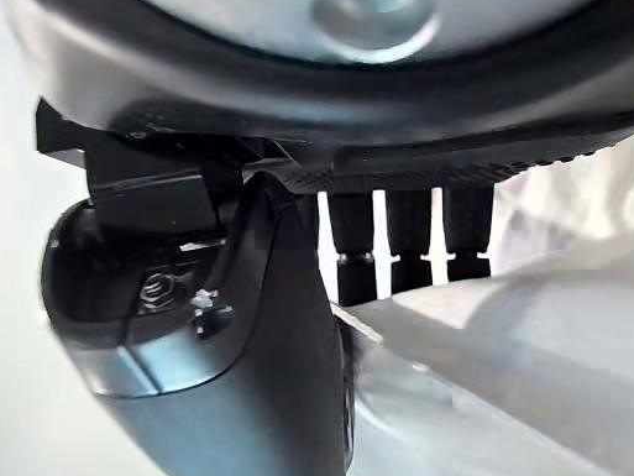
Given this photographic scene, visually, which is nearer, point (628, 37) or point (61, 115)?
point (628, 37)

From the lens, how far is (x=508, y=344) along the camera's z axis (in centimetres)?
13.6

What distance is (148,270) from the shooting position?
6.1 cm

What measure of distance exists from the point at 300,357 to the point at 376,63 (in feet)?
0.17

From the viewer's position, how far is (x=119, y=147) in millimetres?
63

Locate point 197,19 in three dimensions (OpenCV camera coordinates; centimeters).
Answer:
(-1.4, -2.6, 4.6)

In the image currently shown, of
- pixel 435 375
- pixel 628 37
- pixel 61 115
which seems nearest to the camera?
pixel 628 37

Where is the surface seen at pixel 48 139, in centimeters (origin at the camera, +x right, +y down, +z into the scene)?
(-4.5, -1.7, 6.6)

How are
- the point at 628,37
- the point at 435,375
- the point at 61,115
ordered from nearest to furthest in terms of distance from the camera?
the point at 628,37 < the point at 61,115 < the point at 435,375

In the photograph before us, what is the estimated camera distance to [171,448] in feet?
0.20

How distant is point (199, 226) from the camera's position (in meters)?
0.06

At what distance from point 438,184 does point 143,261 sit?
70 mm

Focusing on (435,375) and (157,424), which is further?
(435,375)

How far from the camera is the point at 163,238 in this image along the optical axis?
0.06 m

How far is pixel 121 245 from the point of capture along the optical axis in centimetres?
6.5

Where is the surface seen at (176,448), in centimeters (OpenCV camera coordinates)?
(-2.3, 3.4, 6.2)

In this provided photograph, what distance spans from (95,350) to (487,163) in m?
0.07

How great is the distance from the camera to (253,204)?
0.07 meters

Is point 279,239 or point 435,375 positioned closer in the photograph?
point 279,239

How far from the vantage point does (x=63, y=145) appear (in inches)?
2.55

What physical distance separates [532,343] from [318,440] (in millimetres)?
108

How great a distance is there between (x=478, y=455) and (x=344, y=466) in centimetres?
9.1
